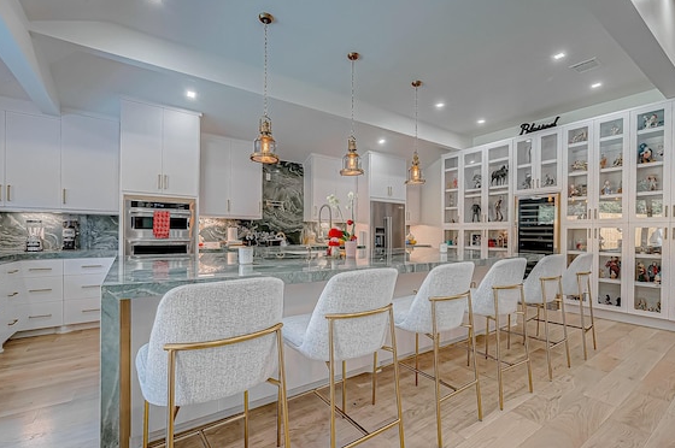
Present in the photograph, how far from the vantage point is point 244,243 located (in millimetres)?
4800

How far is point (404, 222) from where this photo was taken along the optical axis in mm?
5723

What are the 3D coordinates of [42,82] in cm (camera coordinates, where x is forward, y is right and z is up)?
(278, -255, 122)

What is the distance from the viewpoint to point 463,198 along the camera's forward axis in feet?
18.5

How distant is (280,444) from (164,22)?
3.27 m

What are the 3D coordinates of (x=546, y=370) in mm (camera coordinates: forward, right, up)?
(2544, 1729, -1213)

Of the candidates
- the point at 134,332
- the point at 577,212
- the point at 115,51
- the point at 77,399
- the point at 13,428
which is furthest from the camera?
the point at 577,212

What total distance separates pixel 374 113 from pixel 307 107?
104cm

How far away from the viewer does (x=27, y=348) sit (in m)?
3.01

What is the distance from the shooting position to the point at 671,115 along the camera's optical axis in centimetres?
351

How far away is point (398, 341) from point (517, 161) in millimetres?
3859

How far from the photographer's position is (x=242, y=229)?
494cm

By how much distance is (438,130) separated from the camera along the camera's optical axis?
528 cm

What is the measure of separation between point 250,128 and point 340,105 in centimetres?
127

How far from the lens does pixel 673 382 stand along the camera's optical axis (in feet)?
7.55

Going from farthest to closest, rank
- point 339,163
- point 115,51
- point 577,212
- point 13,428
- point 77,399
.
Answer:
point 339,163 → point 577,212 → point 115,51 → point 77,399 → point 13,428

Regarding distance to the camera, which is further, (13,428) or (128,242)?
(128,242)

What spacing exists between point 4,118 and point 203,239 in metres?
2.39

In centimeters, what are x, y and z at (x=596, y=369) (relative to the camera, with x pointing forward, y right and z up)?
(255, 214, -121)

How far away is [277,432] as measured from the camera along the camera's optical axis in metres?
1.66

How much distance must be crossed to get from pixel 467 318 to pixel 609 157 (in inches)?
124

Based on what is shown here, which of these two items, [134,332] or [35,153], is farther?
[35,153]

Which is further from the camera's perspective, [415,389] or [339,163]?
[339,163]
